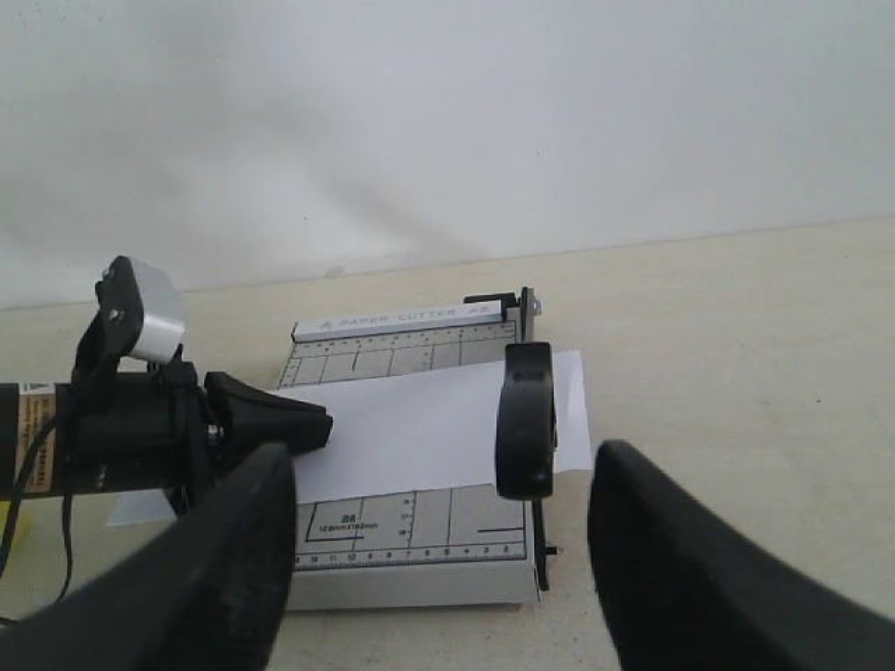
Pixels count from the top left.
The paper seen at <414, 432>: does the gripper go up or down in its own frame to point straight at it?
down

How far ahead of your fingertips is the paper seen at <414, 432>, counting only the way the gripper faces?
approximately 27.1 centimeters

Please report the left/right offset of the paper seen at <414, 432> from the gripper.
left by 1.6 centimeters

